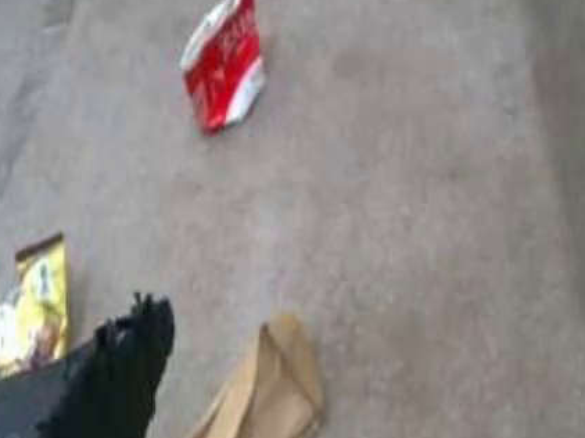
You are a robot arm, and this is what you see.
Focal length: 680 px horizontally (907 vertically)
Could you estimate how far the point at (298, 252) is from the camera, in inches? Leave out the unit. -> 25.4
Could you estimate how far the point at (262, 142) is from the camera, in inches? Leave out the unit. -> 30.2
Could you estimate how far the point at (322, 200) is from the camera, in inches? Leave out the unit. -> 26.8
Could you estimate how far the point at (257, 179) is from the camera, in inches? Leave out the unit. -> 28.7
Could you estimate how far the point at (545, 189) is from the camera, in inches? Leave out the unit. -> 23.7
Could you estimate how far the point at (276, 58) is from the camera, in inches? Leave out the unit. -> 33.8
